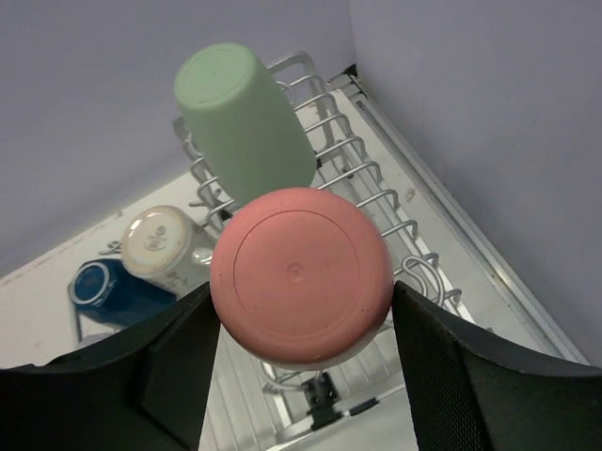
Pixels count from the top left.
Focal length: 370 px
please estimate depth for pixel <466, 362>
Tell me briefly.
Around 72 millimeters.
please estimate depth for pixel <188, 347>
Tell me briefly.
Around 92 millimeters.
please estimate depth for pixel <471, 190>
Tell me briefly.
Around 493 millimeters.
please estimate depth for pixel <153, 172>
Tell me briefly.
Around 654 millimeters.
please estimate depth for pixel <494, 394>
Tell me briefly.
Around 61 millimeters.
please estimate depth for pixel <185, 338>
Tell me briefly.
Around 89 millimeters.
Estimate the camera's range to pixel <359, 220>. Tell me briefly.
Close to 121 millimeters.
